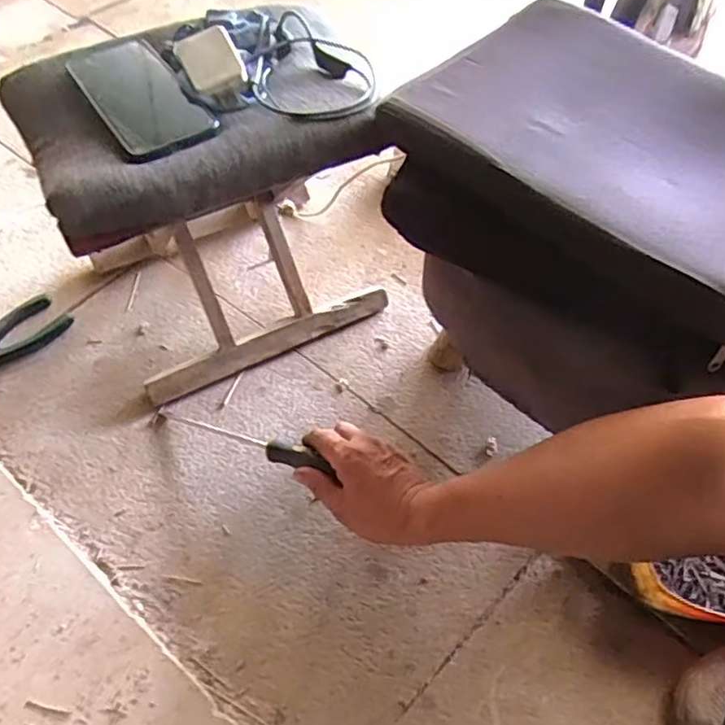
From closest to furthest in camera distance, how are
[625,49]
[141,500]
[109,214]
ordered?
[109,214] < [625,49] < [141,500]

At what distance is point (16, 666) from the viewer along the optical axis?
0.52m

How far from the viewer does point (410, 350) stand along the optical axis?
0.73 metres

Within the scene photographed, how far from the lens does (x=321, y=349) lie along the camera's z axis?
2.391 ft

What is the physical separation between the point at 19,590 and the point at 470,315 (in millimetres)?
476

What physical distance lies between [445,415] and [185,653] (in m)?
0.34

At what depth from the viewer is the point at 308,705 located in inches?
20.25

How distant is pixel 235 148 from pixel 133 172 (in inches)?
3.16

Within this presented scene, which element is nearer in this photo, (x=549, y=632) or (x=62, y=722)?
(x=62, y=722)

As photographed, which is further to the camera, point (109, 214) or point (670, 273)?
point (109, 214)

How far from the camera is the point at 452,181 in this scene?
1.506ft

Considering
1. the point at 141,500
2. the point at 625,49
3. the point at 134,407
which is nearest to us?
the point at 625,49

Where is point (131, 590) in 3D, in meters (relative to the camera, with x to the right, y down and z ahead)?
(-0.212, 0.209, 0.568)

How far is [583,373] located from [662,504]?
13.1cm

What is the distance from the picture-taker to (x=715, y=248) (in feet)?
1.32

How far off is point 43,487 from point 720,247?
628 millimetres

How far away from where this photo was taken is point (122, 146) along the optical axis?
50.9 centimetres

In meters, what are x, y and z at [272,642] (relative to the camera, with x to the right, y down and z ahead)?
(-0.079, 0.246, 0.543)

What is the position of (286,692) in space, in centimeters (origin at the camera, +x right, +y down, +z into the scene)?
(-6.4, 27.9, 52.0)

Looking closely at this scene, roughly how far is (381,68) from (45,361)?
1080 millimetres

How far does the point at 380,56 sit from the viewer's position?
1.43 meters

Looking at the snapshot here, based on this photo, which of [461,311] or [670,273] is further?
[461,311]

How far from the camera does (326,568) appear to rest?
58.1 centimetres
